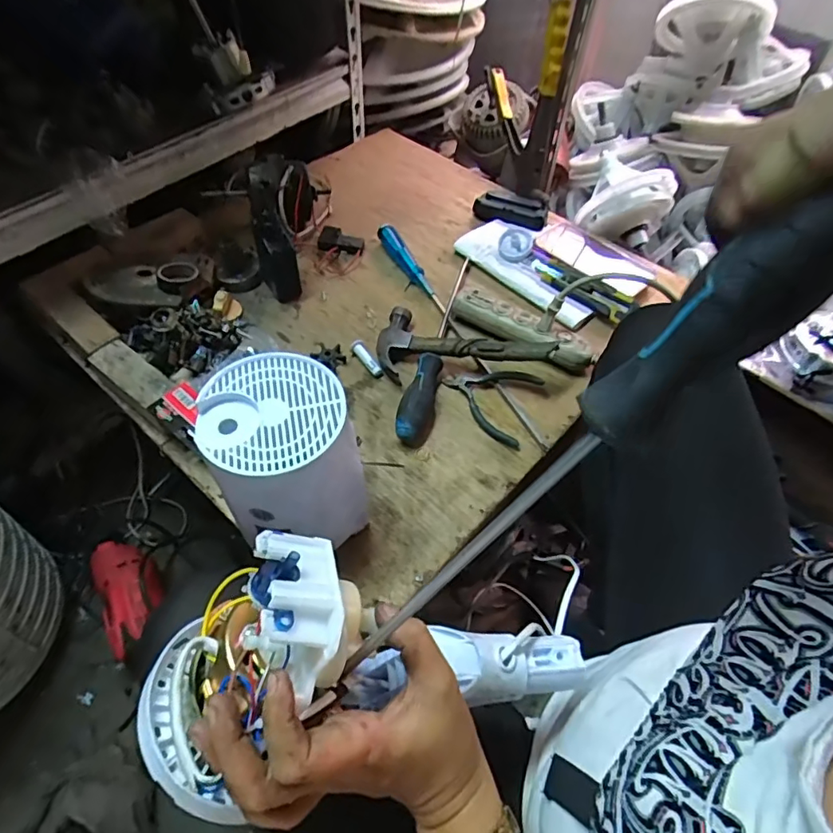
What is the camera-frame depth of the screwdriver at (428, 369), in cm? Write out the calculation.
Edges: (463, 262), (409, 448)
Real size across the line of sight ≈ 23.3 cm
Apparent size = √((463 - 409)² + (448 - 262)²) = 194 px
Focal length ≈ 530 px
Depth = focal length · real size / apparent size = 530 · 23.3 / 194 = 63.7 cm
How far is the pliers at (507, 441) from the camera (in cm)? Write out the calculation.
Edges: (441, 382), (544, 382)
Real size across the line of sight ≈ 11.5 cm
Apparent size = 544 - 441 = 103 px
Depth = focal length · real size / apparent size = 530 · 11.5 / 103 = 59.2 cm
